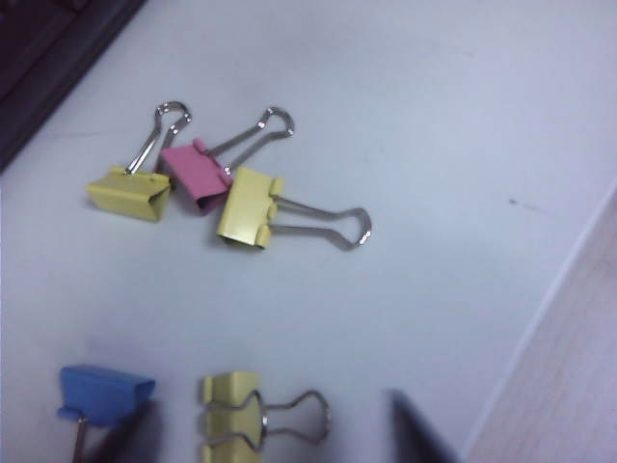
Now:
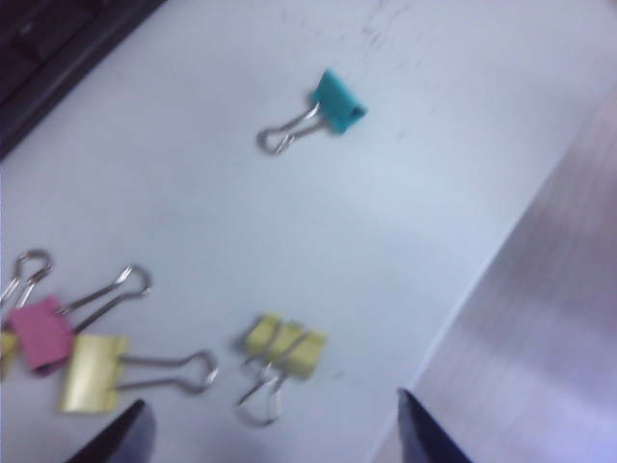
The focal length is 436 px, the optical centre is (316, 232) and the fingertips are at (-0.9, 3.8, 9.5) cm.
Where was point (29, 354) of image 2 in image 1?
[189, 187]
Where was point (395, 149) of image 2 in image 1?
out of view
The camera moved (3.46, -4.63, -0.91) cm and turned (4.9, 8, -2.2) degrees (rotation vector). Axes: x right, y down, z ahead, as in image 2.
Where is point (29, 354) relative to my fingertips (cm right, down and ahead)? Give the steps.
In image 1: (189, 187)
Lens distortion: small
Corrected for the turn = (189, 187) rotated by (-4.9, -8, 2.2) degrees = (122, 217)
Parallax in y = 217 - 354 = -137 px
Pixels from centre = 217 - 232 = -15 px
Depth = (focal length × move down - pixels from centre × move ahead) / parallax = (436 × (-4.63) - (-15) × (-0.91)) / (-137) = (-2018.68 - 13.65) / (-137) = -2032.33 / (-137) = 14.8 cm
Right of the camera = (x - centre x) × depth / focal length = (29 - 316) × 14.8 / 436 = -9.7 cm
Down from the camera = (y - centre y) × depth / focal length = (354 - 232) × 14.8 / 436 = 4.1 cm
From the fingertips = (right, down, depth) - fingertips = (-9.7, 4.1, 14.8) - (-0.9, 3.8, 9.5) = (-8.8, 0.3, 5.3) cm
Is that point where the fingertips would close? no
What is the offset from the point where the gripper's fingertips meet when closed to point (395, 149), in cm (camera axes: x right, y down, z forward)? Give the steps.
In image 1: out of view, so can't triangulate
Depth ≈ 19.8 cm
Right of the camera = (x - centre x) × depth / focal length = (395 - 316) × 19.8 / 436 = 3.6 cm
Down from the camera = (y - centre y) × depth / focal length = (149 - 232) × 19.8 / 436 = -3.8 cm
From the fingertips = (right, down, depth) - fingertips = (3.6, -3.8, 19.8) - (-0.9, 3.8, 9.5) = (4.5, -7.6, 10.3) cm
Is that point where the fingertips would close? no
